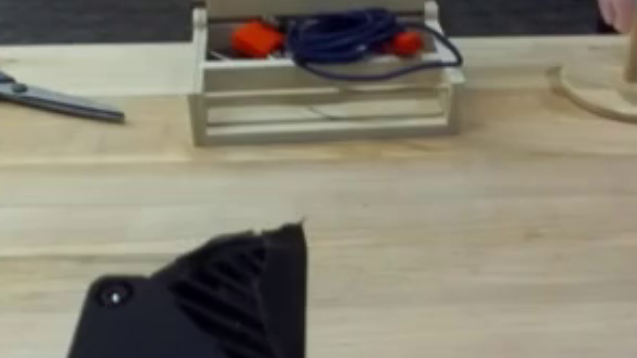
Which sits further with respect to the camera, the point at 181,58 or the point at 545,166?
the point at 181,58

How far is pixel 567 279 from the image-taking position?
0.426 meters

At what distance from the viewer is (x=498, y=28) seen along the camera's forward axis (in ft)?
8.629

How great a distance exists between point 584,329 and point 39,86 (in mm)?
438

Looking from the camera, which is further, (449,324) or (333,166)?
(333,166)

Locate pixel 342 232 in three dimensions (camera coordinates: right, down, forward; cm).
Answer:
(1.4, 3.2, 46.2)

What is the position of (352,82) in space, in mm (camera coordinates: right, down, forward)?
(23, -65, 529)

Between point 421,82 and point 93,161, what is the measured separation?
22.8 cm

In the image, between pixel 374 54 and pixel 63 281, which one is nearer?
pixel 63 281

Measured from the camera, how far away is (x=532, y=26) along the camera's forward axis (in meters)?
2.641

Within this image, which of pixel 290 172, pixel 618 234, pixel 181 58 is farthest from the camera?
pixel 181 58

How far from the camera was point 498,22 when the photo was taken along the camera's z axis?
267.6cm

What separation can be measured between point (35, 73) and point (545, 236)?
41.4cm

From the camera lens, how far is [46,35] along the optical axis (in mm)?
2691

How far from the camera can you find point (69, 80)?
2.020 feet

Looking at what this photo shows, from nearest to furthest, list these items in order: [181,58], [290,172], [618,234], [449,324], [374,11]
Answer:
[449,324] → [618,234] → [290,172] → [374,11] → [181,58]

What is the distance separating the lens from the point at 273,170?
20.27 inches

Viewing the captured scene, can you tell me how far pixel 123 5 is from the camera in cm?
288.4

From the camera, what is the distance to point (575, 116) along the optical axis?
22.17 inches

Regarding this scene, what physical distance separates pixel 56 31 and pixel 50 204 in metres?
2.416

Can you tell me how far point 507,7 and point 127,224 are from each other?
8.246 ft

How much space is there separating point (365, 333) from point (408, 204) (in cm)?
11.1

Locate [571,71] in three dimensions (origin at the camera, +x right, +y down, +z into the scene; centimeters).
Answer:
(19.4, -8.2, 60.3)
